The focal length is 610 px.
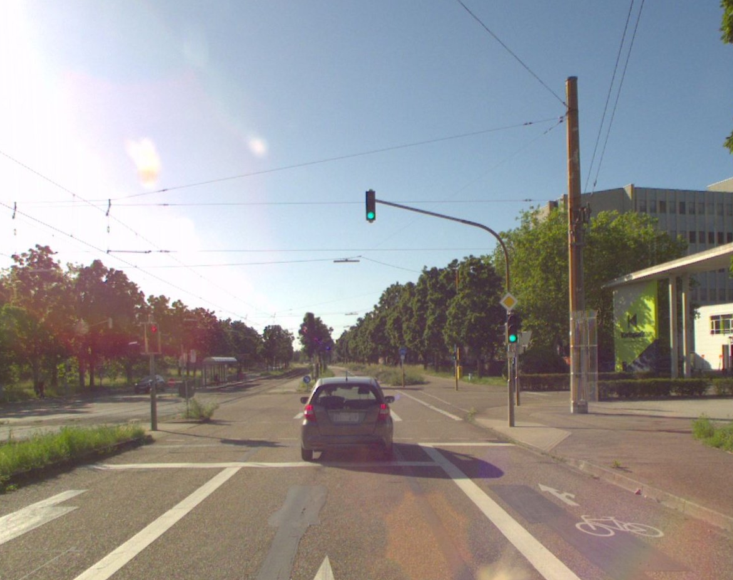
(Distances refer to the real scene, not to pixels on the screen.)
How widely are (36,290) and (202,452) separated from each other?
159ft

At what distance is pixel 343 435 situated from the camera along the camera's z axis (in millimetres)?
10126

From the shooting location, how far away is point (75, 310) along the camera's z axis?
64927mm

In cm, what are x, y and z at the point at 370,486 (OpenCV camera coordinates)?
(6, 267, 810)

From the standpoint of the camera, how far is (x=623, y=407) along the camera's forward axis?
907 inches

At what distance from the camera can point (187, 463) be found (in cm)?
1042

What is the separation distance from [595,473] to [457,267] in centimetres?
5846

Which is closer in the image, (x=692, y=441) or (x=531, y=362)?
(x=692, y=441)

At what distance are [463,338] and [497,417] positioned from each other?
33570 millimetres

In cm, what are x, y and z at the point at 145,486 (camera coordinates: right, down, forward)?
(-314, 274, 827)

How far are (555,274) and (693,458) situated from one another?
4586 centimetres

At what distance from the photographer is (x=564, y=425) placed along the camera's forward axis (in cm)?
1655

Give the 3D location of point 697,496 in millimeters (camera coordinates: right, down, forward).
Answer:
(3753, 2316, 6759)

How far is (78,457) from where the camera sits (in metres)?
10.6

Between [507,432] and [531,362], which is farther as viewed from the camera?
[531,362]

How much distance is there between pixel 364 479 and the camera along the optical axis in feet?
28.7

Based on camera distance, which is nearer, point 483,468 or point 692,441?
point 483,468

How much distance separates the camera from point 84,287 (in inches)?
2659

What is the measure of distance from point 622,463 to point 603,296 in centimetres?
4979

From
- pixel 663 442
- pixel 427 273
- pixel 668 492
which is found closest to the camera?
pixel 668 492

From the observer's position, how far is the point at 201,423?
19.5 metres

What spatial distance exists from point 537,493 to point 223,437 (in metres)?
9.37

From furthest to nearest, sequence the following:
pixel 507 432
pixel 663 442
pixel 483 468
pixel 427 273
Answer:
pixel 427 273 > pixel 507 432 > pixel 663 442 > pixel 483 468
